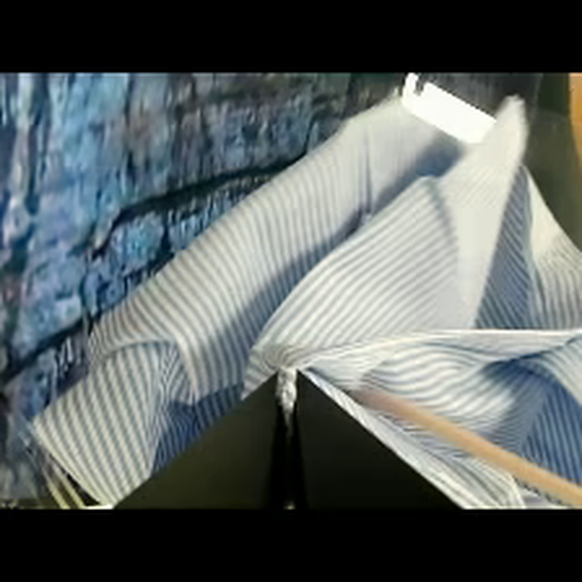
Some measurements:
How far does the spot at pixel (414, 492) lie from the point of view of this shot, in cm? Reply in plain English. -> The distance from the camera to the spot at pixel (414, 492) is 10.7 cm.
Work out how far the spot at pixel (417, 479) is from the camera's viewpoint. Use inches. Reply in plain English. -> Seen from the camera, the spot at pixel (417, 479) lies at a depth of 4.4 in.
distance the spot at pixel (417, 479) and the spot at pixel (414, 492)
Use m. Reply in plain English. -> The real-world distance between the spot at pixel (417, 479) and the spot at pixel (414, 492) is approximately 0.004 m.
